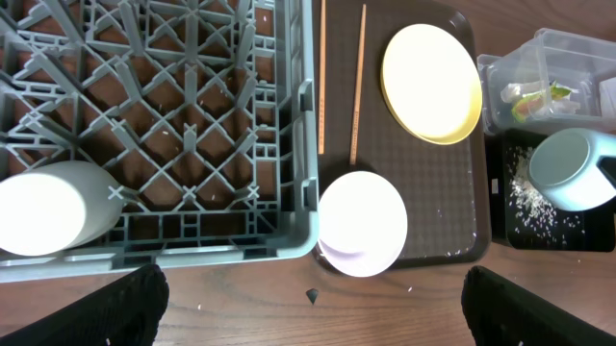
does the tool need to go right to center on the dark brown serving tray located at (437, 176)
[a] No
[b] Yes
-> b
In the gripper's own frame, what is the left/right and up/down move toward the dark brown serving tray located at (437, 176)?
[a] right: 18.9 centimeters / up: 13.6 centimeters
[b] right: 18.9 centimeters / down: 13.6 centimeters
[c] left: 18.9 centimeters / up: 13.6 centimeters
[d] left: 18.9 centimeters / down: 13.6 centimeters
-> b
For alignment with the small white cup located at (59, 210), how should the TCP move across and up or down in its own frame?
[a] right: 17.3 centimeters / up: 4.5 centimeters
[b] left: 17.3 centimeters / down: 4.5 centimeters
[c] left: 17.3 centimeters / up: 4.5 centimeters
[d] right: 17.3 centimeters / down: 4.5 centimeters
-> b
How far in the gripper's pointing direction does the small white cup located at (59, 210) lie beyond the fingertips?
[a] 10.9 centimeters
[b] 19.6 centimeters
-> a
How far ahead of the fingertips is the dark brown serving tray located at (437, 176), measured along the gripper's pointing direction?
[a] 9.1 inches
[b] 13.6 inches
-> b
